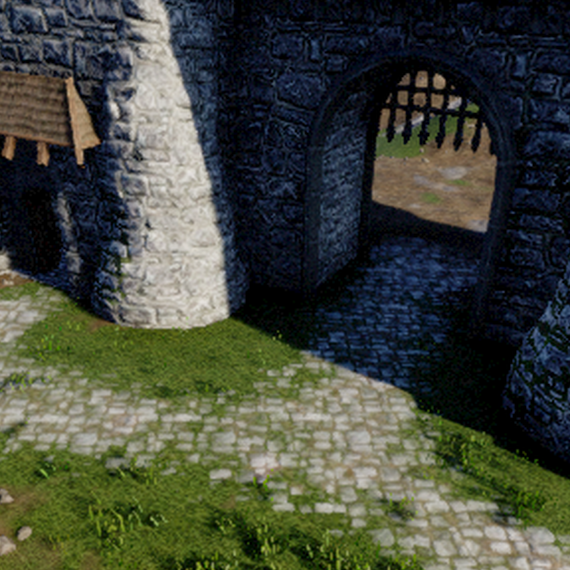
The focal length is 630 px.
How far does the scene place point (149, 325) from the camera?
16.9 meters

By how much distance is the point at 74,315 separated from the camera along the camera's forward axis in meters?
17.5

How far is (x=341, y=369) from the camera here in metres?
15.2

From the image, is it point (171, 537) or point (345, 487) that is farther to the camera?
point (345, 487)

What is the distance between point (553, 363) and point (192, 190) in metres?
9.24

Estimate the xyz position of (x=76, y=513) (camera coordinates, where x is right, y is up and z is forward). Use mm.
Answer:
(-3624, -4003, 10640)

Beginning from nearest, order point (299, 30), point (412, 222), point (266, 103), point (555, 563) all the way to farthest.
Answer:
point (555, 563) → point (299, 30) → point (266, 103) → point (412, 222)

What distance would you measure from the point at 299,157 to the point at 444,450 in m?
8.88

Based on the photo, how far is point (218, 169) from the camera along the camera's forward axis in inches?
666

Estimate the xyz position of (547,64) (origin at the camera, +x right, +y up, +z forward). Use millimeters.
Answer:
(5551, 4536, 14013)

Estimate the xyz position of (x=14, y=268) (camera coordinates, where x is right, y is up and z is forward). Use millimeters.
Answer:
(-8430, 383, 20334)

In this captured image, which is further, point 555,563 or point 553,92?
point 553,92

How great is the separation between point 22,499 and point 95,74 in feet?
32.2

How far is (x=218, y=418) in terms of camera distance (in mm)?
13257

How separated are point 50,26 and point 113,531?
1171 centimetres

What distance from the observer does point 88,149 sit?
655 inches

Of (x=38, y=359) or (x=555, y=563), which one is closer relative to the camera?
(x=555, y=563)

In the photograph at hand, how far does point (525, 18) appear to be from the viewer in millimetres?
13958

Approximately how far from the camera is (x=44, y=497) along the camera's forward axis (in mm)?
10992

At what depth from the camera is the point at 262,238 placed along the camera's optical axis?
62.5ft

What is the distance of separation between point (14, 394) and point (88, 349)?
2.31 metres

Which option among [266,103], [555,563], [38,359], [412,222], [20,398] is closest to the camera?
[555,563]

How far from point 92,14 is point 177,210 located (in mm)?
4512
